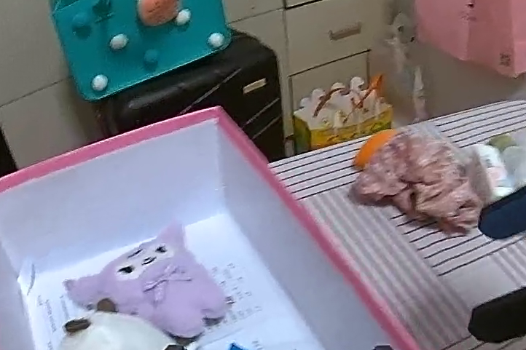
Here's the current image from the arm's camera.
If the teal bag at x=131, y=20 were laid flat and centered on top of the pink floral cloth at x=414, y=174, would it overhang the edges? Yes.
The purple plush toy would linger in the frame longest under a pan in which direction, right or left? Left.
